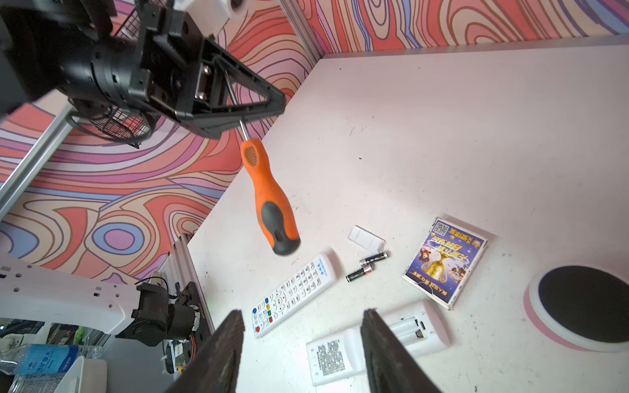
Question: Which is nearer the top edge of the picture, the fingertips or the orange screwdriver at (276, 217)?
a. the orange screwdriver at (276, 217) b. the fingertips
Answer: a

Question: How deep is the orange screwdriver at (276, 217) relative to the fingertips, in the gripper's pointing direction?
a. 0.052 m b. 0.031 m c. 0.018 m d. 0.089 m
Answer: d

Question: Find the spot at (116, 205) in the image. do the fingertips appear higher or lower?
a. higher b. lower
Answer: b

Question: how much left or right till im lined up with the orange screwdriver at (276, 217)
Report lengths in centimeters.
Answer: left: 1.9 cm

